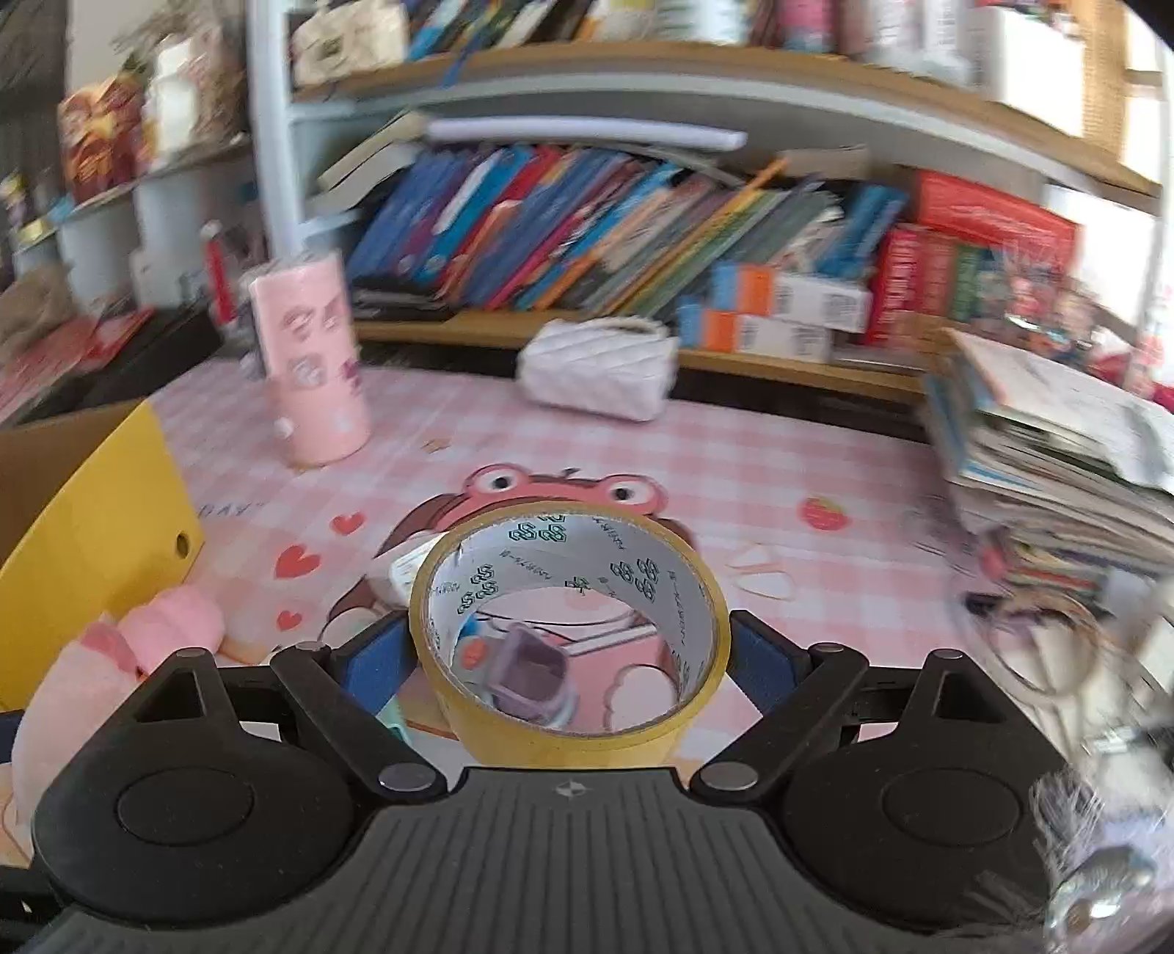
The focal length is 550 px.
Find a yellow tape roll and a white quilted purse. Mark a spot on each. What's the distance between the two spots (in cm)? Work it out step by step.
Yellow tape roll: at (617, 555), depth ~ 16.2 cm
White quilted purse: at (605, 365), depth ~ 43.2 cm
Difference in the image plane ~ 11.9 cm
Depth difference = 43.2 - 16.2 = 27.0 cm
Straight-line distance = sqrt(difference in the image plane**2 + depth difference**2) = sqrt(11.9**2 + 27.0**2) = 29.5 cm
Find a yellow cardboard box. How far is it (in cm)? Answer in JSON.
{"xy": [100, 525], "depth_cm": 22.0}
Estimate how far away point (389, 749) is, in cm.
6.1
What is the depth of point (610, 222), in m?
0.502
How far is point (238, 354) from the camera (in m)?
0.655
